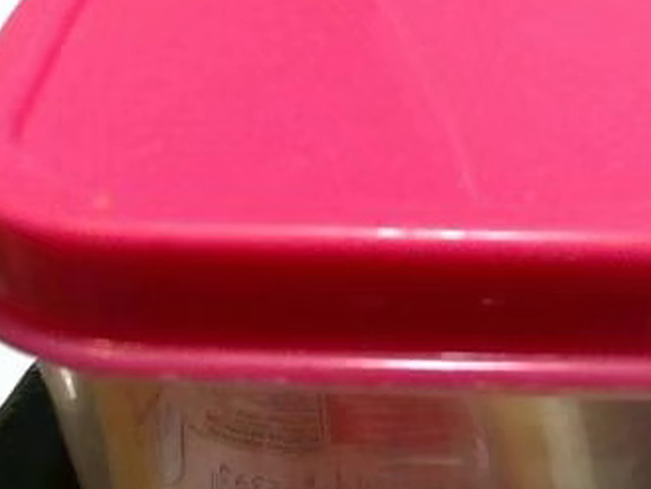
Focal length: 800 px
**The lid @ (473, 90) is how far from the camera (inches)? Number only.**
2.1

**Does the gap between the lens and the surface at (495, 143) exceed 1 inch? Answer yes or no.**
Yes.

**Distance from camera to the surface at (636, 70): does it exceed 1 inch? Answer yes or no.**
Yes.

